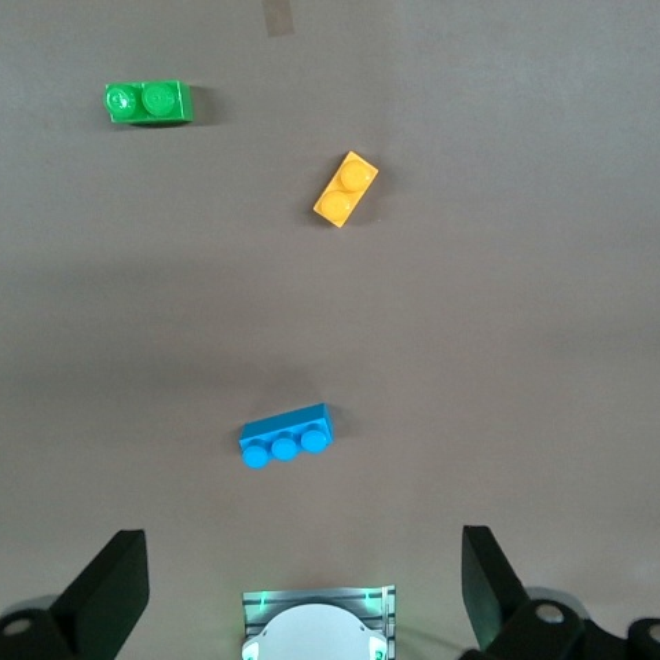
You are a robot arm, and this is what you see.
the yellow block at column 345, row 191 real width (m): 0.032
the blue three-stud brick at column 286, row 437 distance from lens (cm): 55.0
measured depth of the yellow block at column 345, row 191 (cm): 48.0
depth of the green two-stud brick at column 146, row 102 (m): 0.443
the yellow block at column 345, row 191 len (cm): 6.2
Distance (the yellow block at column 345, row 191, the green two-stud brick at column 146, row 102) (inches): 7.2
